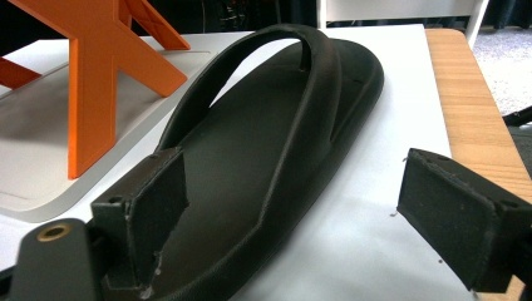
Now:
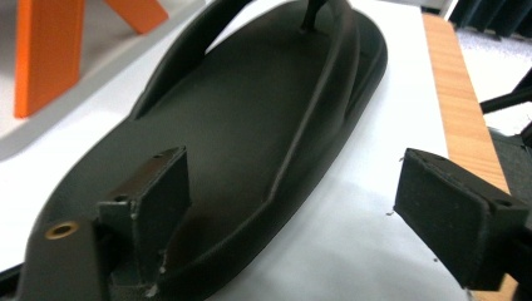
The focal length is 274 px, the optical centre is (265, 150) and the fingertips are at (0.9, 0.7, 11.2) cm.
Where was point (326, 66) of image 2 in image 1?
[304, 97]
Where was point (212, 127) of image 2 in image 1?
[216, 167]
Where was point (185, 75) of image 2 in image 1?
[195, 125]
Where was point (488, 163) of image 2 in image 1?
[511, 169]
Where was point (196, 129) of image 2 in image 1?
[202, 171]
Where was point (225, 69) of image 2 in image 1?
[229, 115]
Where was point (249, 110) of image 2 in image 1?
[248, 149]
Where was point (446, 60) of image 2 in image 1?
[457, 70]
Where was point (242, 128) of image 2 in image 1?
[242, 165]
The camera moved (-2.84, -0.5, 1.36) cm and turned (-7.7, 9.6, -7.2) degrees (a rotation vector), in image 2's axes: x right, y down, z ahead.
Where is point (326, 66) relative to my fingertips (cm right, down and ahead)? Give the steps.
Match in image 1: (304, 97)
Lens distortion: small
Without the rotation = (304, 97) rotated by (7.7, -9.6, 7.2) degrees = (267, 61)
Parallax in x = 267 - 326 = -59 px
Pixels from centre = 267 - 265 = 2 px
Depth = (focal length × move right - pixels from centre × move ahead) / parallax = (274 × (-2.84) - 2 × 1.36) / (-59) = (-778.16 - 2.72) / (-59) = -780.88 / (-59) = 13.2 cm
Right of the camera = (x - centre x) × depth / focal length = (326 - 265) × 13.2 / 274 = 2.9 cm
Down from the camera = (y - centre y) × depth / focal length = (66 - 150) × 13.2 / 274 = -4.0 cm
Offset = (right, down, depth) - fingertips = (2.9, -4.0, 13.2) - (0.9, 0.7, 11.2) = (2.0, -4.7, 2.0) cm
Between the fingers? no
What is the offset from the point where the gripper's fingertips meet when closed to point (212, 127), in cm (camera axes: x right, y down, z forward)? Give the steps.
Match in image 1: (216, 167)
Lens distortion: small
Without the rotation = (216, 167) rotated by (7.7, -9.6, 7.2) degrees = (167, 120)
Parallax in x = 167 - 212 = -45 px
Pixels from centre = 167 - 265 = -98 px
Depth = (focal length × move right - pixels from centre × move ahead) / parallax = (274 × (-2.84) - (-98) × 1.36) / (-45) = (-778.16 - (-133.28)) / (-45) = -644.88 / (-45) = 14.3 cm
Right of the camera = (x - centre x) × depth / focal length = (212 - 265) × 14.3 / 274 = -2.8 cm
Down from the camera = (y - centre y) × depth / focal length = (127 - 150) × 14.3 / 274 = -1.2 cm
Offset = (right, down, depth) - fingertips = (-2.8, -1.2, 14.3) - (0.9, 0.7, 11.2) = (-3.7, -1.9, 3.1) cm
Between the fingers? no
